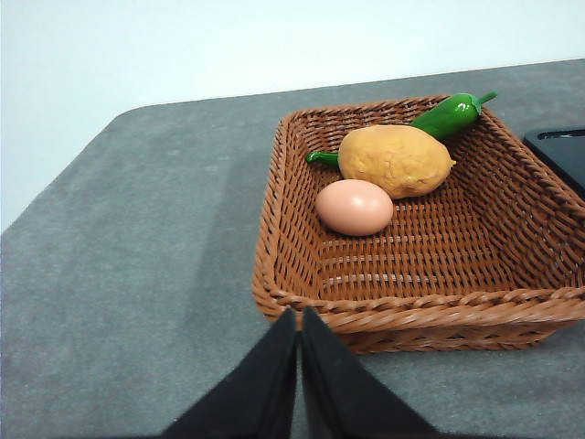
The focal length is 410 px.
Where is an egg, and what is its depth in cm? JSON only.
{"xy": [354, 206], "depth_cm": 30.5}
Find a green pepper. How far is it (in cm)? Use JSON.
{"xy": [447, 112], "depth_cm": 37.3}
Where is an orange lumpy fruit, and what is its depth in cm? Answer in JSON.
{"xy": [396, 158], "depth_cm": 32.8}
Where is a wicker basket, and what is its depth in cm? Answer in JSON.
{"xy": [410, 306], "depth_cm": 19.4}
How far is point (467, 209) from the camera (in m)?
0.344
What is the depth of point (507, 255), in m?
0.290
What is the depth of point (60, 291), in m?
0.322
